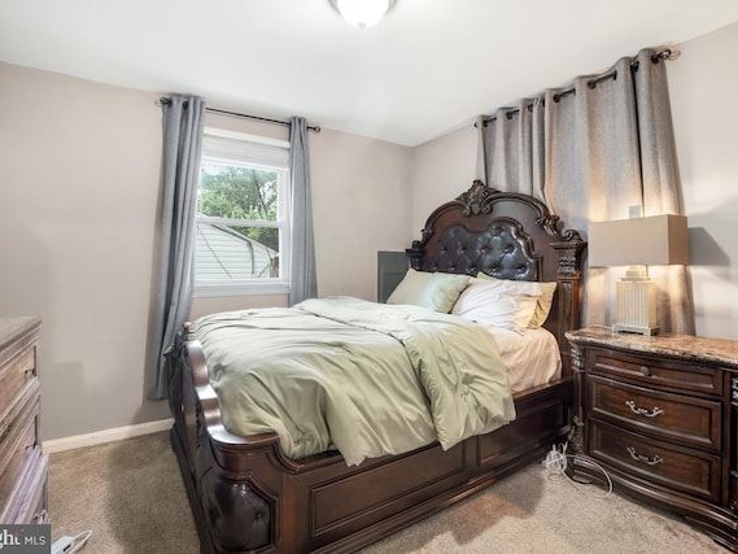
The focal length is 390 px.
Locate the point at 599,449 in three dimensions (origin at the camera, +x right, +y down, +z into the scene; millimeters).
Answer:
(1237, 922, 2047)

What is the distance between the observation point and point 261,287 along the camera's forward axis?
10.9ft

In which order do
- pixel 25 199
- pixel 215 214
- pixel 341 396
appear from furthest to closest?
pixel 215 214, pixel 25 199, pixel 341 396

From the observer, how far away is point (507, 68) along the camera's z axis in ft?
8.04

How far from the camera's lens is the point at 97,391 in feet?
8.89

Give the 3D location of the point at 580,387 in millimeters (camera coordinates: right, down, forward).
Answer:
(1175, 611, 2126)

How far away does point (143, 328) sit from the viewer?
285 cm

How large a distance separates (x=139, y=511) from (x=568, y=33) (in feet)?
10.8

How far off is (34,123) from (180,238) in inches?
43.1

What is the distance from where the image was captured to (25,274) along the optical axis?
8.25ft

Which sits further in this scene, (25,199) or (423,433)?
(25,199)

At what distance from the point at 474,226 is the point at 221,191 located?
83.7 inches

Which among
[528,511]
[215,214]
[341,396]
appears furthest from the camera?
[215,214]

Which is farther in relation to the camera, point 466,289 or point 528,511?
point 466,289

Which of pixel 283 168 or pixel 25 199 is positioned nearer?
pixel 25 199

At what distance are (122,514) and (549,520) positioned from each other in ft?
6.57

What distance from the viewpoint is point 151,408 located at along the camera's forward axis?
9.45 feet

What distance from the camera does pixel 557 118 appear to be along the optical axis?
2.71m

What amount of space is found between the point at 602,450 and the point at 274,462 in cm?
174

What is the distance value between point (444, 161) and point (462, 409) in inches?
104

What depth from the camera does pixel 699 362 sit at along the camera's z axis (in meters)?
1.67

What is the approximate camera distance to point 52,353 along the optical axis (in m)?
2.59

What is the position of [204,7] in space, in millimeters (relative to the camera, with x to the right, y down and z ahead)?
(-810, -1331, 1925)
